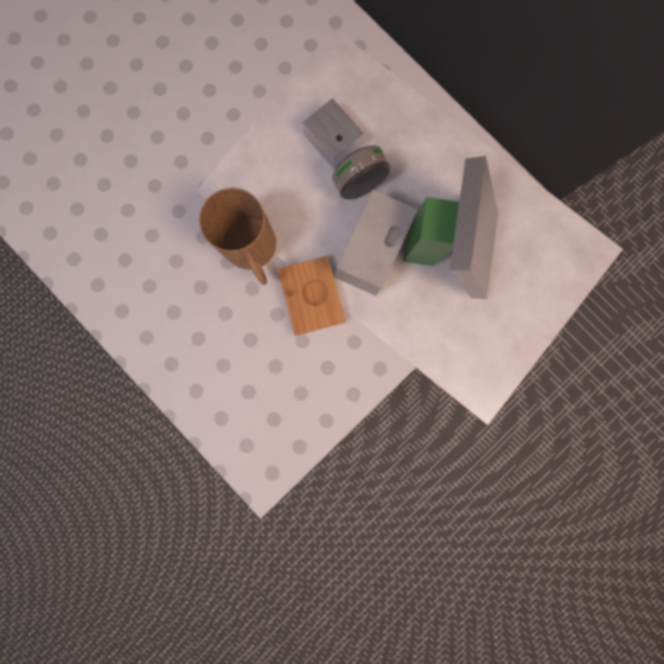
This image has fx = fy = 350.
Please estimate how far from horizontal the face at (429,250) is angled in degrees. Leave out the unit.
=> 90
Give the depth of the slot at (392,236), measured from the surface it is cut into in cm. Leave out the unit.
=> 1.1
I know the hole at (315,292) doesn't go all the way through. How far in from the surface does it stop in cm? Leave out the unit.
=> 1.0
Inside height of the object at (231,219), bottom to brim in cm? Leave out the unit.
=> 9.9
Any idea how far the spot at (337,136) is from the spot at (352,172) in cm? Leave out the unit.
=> 10.0
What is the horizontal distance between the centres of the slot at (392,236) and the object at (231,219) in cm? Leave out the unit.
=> 21.8
